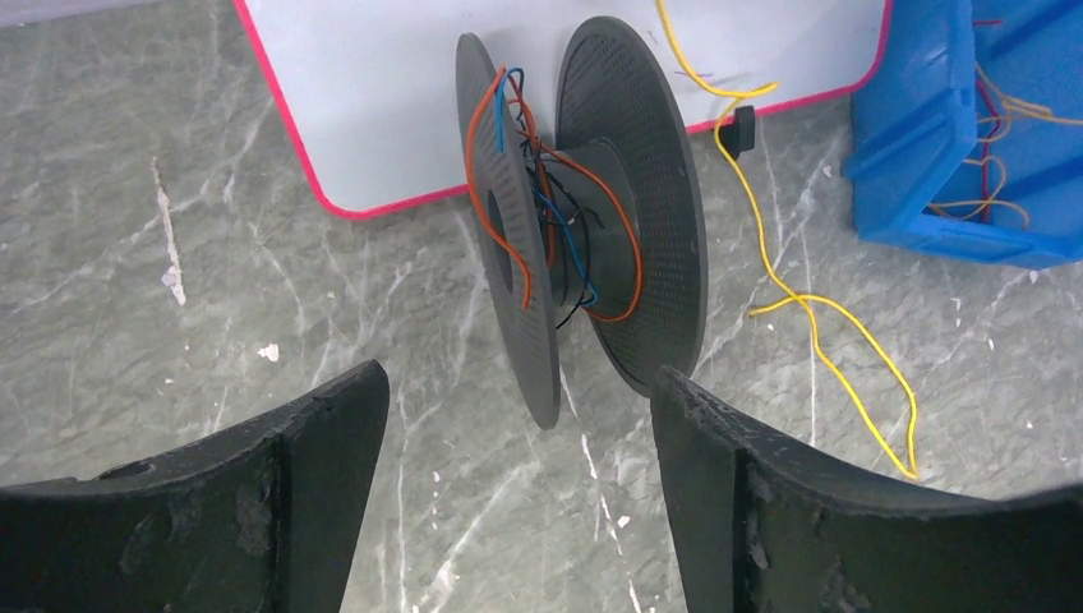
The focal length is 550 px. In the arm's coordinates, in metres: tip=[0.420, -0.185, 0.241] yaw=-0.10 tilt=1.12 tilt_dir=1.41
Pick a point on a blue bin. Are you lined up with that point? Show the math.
Blue bin: at (920, 142)
Going straight down, the gripper lands at: (484, 411)
Error right in the picture ≈ 0.277 m
Error up in the picture ≈ 0.177 m
Picture right, in the arm's axes = (cos(yaw), sin(yaw)) = (cos(-0.10), sin(-0.10)) = (0.995, -0.100)
Picture up, in the arm's axes = (-sin(yaw), cos(yaw)) = (0.100, 0.995)
Move = error right × picture right + error up × picture up = 0.277 × (0.995, -0.100) + 0.177 × (0.100, 0.995) = (0.293, 0.148) m
Goal = tip + move = (0.420, -0.185) + (0.293, 0.148) = (0.713, -0.037) m
Length of the move = √(0.293² + 0.148²) = 0.328 m
Lined up (within 0.02 m)? 0.328 ≥ 0.02, so no
